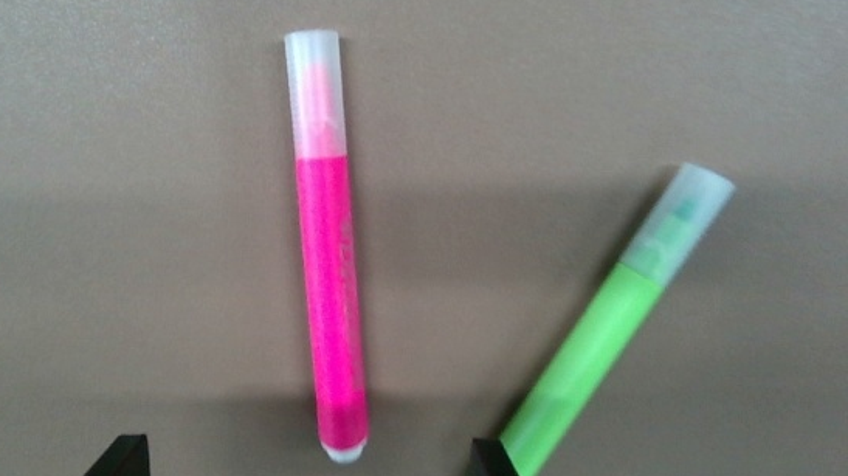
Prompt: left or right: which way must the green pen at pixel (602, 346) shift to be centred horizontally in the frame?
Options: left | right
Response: left

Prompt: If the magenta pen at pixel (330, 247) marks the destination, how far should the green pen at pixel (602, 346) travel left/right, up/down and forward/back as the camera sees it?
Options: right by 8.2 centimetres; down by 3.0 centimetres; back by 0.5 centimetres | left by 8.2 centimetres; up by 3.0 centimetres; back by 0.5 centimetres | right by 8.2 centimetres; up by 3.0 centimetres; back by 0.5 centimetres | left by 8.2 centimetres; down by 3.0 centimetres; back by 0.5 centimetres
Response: left by 8.2 centimetres; up by 3.0 centimetres; back by 0.5 centimetres

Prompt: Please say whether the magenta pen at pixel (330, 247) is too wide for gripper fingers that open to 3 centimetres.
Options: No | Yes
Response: No

